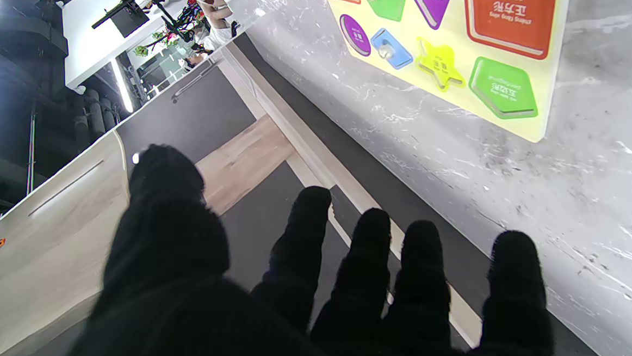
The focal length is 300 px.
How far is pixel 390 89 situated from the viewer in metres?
0.34

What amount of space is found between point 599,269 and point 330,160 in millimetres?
489

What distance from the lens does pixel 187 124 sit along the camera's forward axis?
0.93 m

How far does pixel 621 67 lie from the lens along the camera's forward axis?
127 millimetres

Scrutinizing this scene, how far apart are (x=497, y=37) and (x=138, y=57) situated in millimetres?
4504

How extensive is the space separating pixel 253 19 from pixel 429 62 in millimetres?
530

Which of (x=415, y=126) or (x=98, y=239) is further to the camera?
(x=98, y=239)

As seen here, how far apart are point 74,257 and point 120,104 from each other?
3.46m

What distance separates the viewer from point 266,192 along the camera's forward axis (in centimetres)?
70.4

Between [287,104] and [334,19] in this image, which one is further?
[287,104]

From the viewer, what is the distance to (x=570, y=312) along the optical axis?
1.181 feet

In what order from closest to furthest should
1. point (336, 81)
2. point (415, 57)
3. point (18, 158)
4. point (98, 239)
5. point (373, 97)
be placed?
point (415, 57) < point (373, 97) < point (336, 81) < point (98, 239) < point (18, 158)

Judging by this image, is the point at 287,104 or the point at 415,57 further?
the point at 287,104

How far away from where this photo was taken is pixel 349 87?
17.68 inches

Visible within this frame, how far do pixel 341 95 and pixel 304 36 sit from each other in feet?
0.38

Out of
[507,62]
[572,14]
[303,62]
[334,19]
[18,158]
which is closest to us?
[572,14]

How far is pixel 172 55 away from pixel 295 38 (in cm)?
386.4

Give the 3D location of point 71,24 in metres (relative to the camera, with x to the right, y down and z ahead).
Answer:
(-2.892, -1.805, 3.416)

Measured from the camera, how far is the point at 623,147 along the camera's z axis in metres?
0.15

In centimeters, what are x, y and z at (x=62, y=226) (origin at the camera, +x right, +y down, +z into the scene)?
(-70.4, 13.3, 81.9)

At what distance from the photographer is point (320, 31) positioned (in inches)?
15.22

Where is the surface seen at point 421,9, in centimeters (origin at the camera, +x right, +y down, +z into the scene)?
(7.2, -11.5, 20.0)

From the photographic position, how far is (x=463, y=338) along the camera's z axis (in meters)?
0.46
